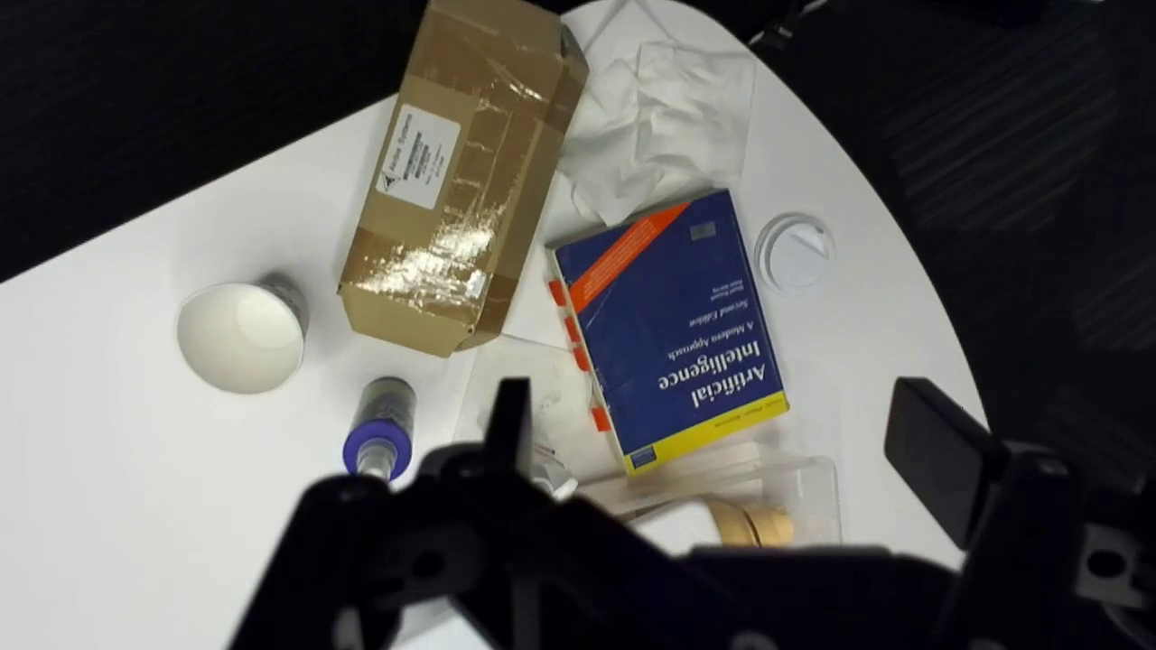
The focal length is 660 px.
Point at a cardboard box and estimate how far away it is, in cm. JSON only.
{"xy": [495, 73], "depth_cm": 56.2}
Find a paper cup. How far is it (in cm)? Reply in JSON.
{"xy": [242, 321], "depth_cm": 58.9}
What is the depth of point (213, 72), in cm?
122.8
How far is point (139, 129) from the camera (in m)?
1.220
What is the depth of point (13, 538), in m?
0.591
